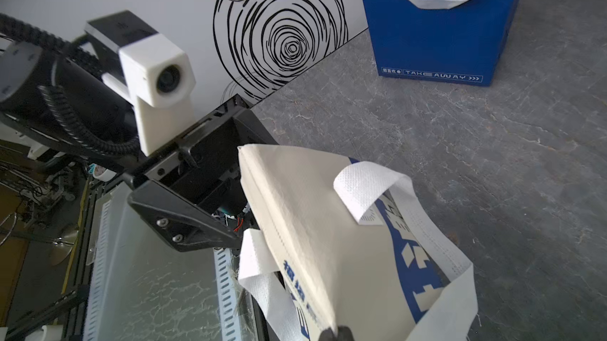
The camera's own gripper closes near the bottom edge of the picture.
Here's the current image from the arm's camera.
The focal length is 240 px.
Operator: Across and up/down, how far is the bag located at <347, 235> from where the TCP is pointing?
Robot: right 0.2 inches; up 0.8 inches
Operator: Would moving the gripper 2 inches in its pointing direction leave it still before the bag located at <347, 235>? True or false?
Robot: false
